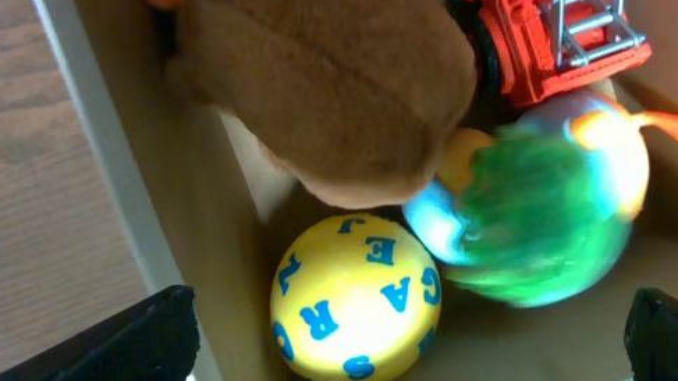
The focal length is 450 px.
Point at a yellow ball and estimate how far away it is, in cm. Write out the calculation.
Location: (357, 295)
Opposite edges: (272, 302), (439, 302)
Span in the image = 439 - 272 = 167 px
Actual span: about 5.8 cm
Distance from the camera = focal length * actual span / span in the image = 450 * 5.8 / 167 = 15.6 cm
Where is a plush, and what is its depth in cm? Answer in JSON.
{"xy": [326, 53], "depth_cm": 12.2}
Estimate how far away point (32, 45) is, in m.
0.194
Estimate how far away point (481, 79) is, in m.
0.184
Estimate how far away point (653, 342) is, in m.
0.089
